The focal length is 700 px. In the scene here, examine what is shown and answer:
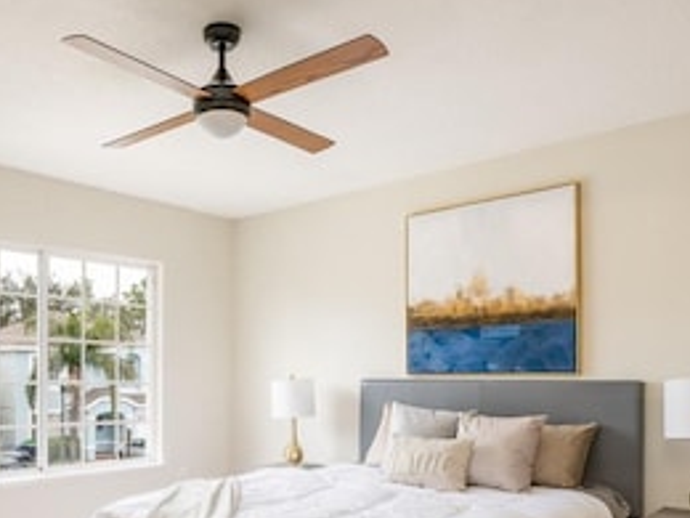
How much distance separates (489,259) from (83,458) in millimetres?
2982

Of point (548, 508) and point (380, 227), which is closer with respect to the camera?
point (548, 508)

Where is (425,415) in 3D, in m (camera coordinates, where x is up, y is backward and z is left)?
(-0.94, -4.16, -0.45)

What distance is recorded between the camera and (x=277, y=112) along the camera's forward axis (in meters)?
3.62

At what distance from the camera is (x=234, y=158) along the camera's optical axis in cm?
429

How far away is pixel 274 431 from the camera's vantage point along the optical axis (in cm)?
532

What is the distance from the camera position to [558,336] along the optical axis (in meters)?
4.16

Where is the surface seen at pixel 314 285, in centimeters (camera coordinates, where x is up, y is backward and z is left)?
(-22, -526, 26)

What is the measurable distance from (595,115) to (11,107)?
2912 millimetres

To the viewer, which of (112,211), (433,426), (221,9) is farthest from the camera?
(112,211)

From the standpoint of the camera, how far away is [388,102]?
11.8 feet

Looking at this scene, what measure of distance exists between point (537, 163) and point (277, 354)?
2.24m

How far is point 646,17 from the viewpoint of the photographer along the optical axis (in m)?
2.99

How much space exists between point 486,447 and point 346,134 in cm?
182

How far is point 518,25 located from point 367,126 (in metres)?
1.09

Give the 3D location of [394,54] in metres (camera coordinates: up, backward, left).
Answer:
(0.80, -3.12, -0.16)

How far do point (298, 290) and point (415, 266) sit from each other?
101cm

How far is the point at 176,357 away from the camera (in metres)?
5.17

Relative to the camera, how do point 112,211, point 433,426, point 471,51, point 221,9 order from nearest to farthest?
point 221,9 < point 471,51 < point 433,426 < point 112,211

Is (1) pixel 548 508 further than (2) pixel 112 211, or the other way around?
(2) pixel 112 211

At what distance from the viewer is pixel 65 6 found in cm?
255

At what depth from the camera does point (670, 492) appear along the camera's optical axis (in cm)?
370
